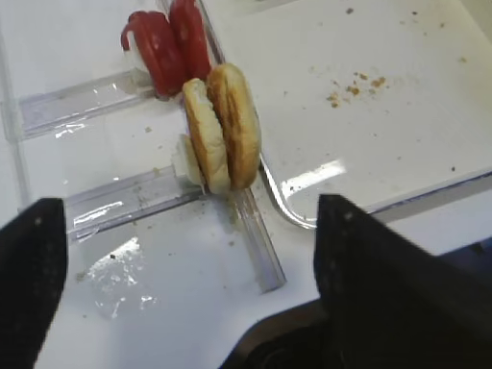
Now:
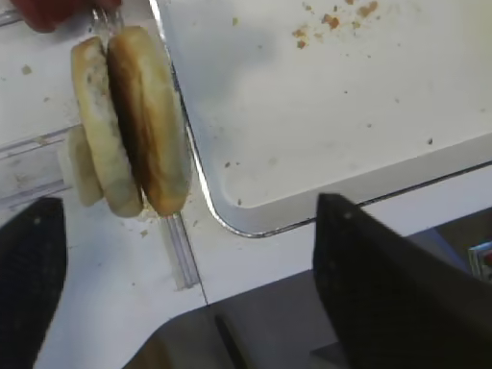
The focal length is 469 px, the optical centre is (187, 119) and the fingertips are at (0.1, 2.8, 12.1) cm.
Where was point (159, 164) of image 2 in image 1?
[240, 122]
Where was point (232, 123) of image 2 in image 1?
[292, 158]
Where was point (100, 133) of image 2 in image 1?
[203, 109]
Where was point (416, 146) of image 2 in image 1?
[442, 172]
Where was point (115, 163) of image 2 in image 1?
[214, 126]
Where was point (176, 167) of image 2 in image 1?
[252, 119]
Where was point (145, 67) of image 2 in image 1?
[229, 72]
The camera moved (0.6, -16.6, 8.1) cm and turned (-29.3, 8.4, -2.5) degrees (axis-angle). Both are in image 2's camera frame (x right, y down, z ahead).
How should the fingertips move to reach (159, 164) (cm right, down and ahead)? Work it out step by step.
Match in image 1: (240, 122)
Lens distortion: small
Without the rotation = (240, 122) rotated by (29.3, -8.4, 2.5) degrees = (178, -139)
Disparity in y = -139 - 164 = -303 px
Pixels from centre = -139 - 119 = -258 px
Depth = (focal length * move down - pixels from centre * move ahead) / disparity = (469 * (-16.6) - (-258) * 8.1) / (-303) = (-7785.4 - (-2089.8)) / (-303) = -5695.6 / (-303) = 18.8 cm
Right of the camera = (x - centre x) * depth / focal length = (159 - 187) * 18.8 / 469 = -1.1 cm
Down from the camera = (y - centre y) * depth / focal length = (164 - 119) * 18.8 / 469 = 1.8 cm
Offset = (right, down, depth) - fingertips = (-1.1, 1.8, 18.8) - (0.1, 2.8, 12.1) = (-1.2, -1.0, 6.7) cm
Is that point where the fingertips would close? no
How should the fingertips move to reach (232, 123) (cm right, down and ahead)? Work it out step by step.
Match in image 1: (292, 158)
Lens distortion: small
Without the rotation = (292, 158) rotated by (29.3, -8.4, 2.5) degrees = (230, -90)
Disparity in y = -90 - 123 = -213 px
Pixels from centre = -90 - 119 = -209 px
Depth = (focal length * move down - pixels from centre * move ahead) / disparity = (469 * (-16.6) - (-209) * 8.1) / (-213) = (-7785.4 - (-1692.9)) / (-213) = -6092.5 / (-213) = 28.6 cm
Right of the camera = (x - centre x) * depth / focal length = (232 - 187) * 28.6 / 469 = 2.7 cm
Down from the camera = (y - centre y) * depth / focal length = (123 - 119) * 28.6 / 469 = 0.2 cm
Offset = (right, down, depth) - fingertips = (2.7, 0.2, 28.6) - (0.1, 2.8, 12.1) = (2.6, -2.6, 16.5) cm
Is that point where the fingertips would close? no
